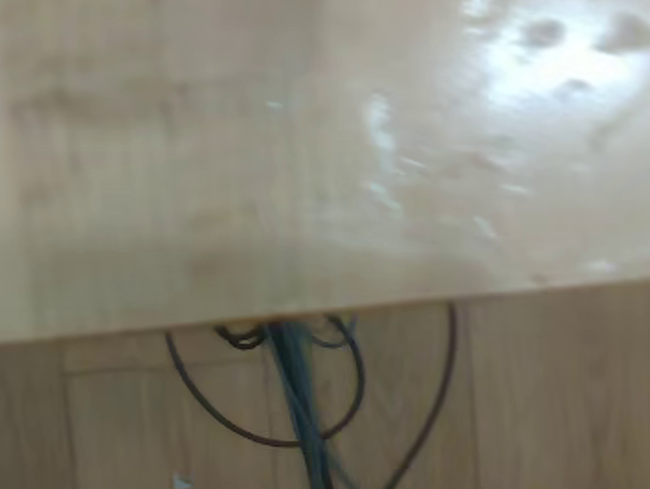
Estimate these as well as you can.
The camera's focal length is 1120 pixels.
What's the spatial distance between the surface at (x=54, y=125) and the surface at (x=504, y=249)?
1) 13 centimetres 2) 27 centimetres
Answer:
1)
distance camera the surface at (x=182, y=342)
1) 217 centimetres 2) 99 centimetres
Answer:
2)
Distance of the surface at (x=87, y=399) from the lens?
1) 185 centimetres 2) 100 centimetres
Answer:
2)
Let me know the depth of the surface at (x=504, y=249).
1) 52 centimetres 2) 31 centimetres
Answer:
2)
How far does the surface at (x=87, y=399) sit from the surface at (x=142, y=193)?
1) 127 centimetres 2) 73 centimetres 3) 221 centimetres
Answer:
2)
